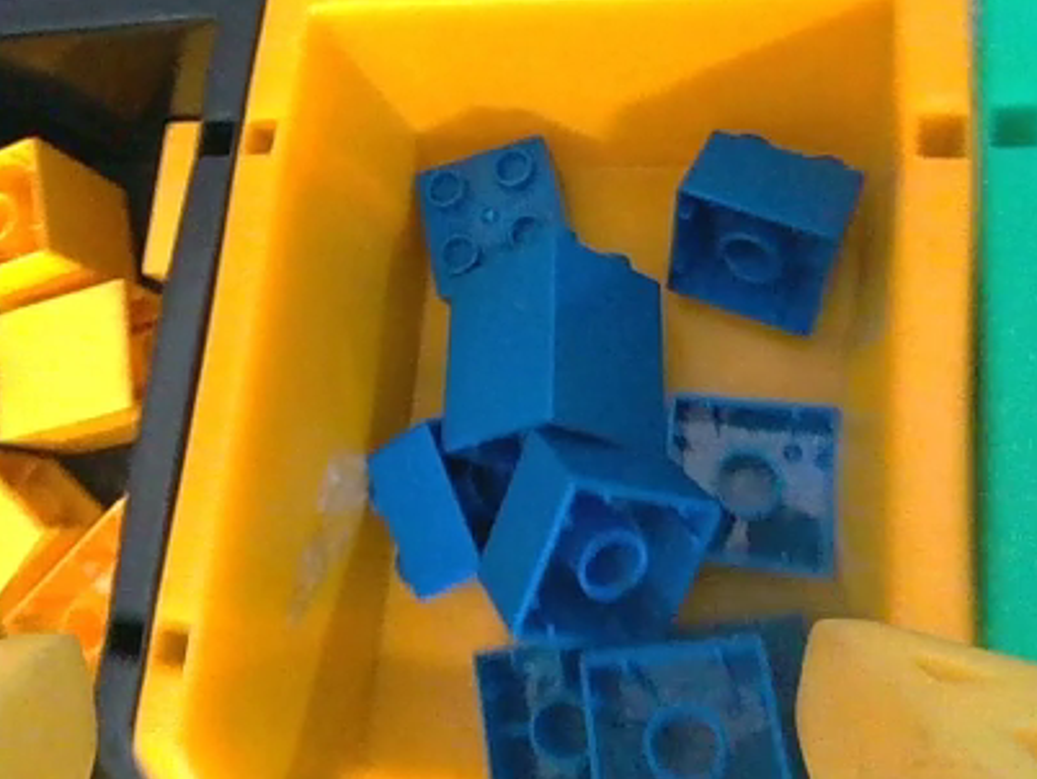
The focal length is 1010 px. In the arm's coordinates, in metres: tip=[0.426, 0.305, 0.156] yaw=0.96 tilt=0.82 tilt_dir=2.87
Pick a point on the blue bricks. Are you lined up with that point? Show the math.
Blue bricks: at (558, 370)
Going straight down, the gripper lands at: (622, 649)
Offset right in the picture ~ -0.006 m
Offset up in the picture ~ 0.048 m
Picture right, in the arm's axes = (cos(yaw), sin(yaw)) = (cos(0.96), sin(0.96)) = (0.574, 0.819)
Picture up, in the arm's axes = (-sin(yaw), cos(yaw)) = (-0.819, 0.574)
Move = offset right * picture right + offset up * picture up = -0.006 * (0.574, 0.819) + 0.048 * (-0.819, 0.574) = (-0.043, 0.023) m
Target = tip + move = (0.426, 0.305) + (-0.043, 0.023) = (0.383, 0.328) m
Distance to move = sqrt((-0.043)**2 + 0.023**2) = 0.049 m
Lined up (within 0.02 m)? 0.049 >= 0.02, so no
